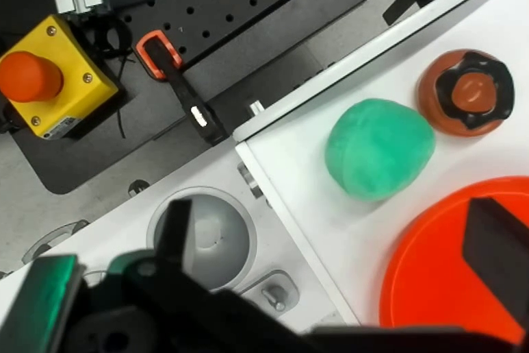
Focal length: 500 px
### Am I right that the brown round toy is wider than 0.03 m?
yes

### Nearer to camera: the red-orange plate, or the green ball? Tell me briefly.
The green ball is the nearer one.

